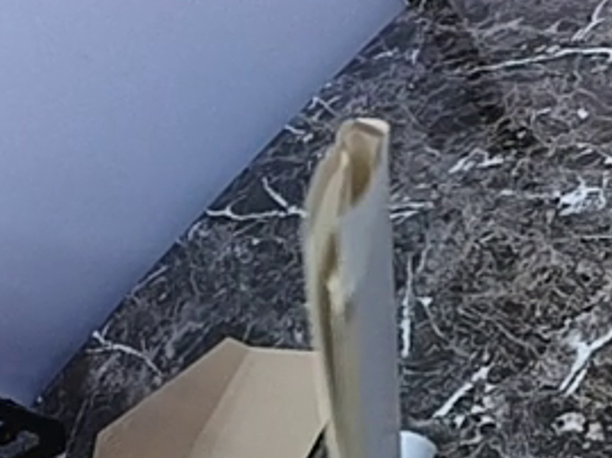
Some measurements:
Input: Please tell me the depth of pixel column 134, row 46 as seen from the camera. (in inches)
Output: The depth is 29.4 in.
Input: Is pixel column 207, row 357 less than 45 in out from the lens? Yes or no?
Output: yes
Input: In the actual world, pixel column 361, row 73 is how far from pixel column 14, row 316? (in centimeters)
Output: Around 42.2 cm, point to point.
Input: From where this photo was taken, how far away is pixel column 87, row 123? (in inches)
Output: Depth: 29.1 in.
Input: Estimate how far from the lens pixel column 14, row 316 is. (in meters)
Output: 0.732 m.
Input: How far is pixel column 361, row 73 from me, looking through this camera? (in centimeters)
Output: That's 77.9 cm.
